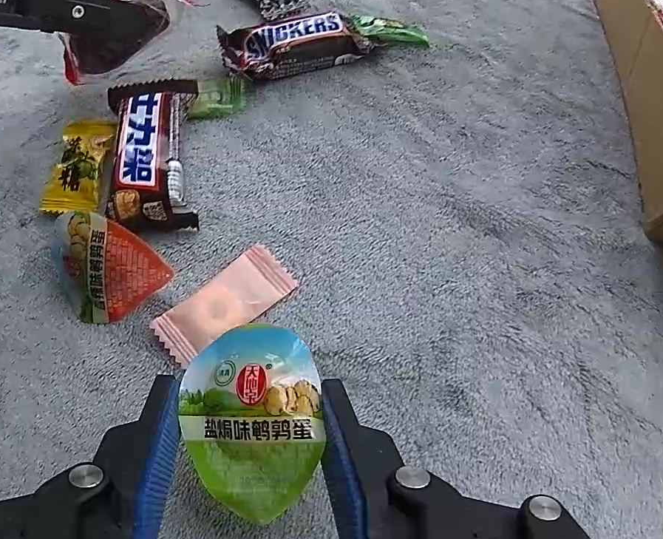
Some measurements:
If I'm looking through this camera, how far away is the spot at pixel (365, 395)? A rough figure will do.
Approximately 15 centimetres.

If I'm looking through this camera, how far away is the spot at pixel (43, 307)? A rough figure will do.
Approximately 15 centimetres.

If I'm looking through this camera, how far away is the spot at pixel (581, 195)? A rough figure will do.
Approximately 19 centimetres.

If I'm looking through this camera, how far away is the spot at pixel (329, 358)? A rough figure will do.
Approximately 15 centimetres.

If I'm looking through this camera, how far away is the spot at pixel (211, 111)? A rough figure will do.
Approximately 19 centimetres.

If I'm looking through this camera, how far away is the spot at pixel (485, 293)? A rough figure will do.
Approximately 16 centimetres.

